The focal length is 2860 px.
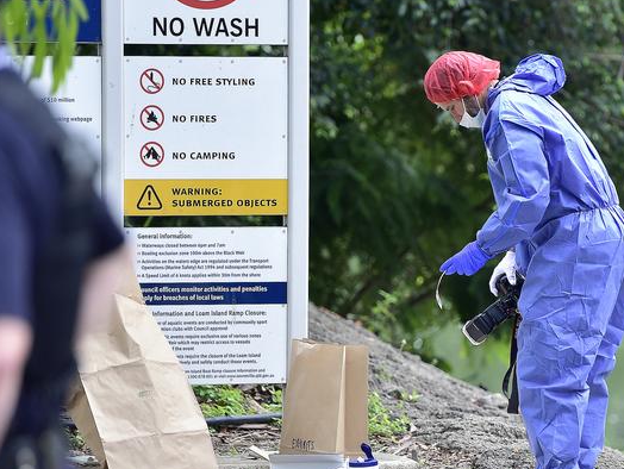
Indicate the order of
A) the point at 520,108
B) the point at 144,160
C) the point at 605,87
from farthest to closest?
the point at 605,87 > the point at 144,160 > the point at 520,108

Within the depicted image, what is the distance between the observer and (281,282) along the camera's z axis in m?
12.7

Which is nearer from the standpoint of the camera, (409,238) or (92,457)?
(92,457)

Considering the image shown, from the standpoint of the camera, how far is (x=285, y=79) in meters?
12.6

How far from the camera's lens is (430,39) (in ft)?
66.8

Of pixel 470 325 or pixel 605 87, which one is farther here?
pixel 605 87

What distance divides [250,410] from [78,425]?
3403 millimetres

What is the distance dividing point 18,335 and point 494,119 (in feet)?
21.7

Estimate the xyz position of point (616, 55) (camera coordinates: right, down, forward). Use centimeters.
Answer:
(227, -134, 2135)

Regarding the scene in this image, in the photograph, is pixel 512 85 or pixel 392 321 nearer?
pixel 512 85

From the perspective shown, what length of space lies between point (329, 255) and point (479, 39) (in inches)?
104

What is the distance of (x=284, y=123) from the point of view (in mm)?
12586

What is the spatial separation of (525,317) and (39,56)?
13.1 feet

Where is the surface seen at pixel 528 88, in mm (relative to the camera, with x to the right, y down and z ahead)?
(805, -544, 10662)

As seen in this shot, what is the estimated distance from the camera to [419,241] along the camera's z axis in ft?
75.4

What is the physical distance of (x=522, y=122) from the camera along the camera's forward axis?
33.6 ft

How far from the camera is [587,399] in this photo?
34.3ft

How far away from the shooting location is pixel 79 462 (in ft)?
36.4

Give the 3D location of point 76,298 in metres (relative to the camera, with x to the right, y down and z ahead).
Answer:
(-0.35, 0.09, 4.26)

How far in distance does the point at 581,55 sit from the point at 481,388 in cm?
329

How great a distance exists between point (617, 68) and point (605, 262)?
439 inches

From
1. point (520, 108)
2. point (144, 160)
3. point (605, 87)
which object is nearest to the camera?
point (520, 108)

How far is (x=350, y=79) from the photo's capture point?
21493 millimetres
